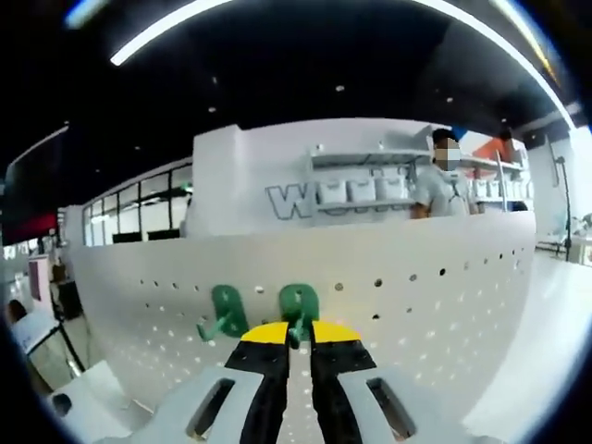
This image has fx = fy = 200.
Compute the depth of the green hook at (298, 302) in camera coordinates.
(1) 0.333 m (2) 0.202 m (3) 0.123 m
3
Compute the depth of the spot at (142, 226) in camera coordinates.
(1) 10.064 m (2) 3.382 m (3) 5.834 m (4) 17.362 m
2
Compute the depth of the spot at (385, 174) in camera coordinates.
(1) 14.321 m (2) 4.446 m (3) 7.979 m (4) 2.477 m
4
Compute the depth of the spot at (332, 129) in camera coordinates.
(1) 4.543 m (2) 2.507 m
2
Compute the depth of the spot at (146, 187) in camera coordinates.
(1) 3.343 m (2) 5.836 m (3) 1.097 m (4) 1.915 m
1
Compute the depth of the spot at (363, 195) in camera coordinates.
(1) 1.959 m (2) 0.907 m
1
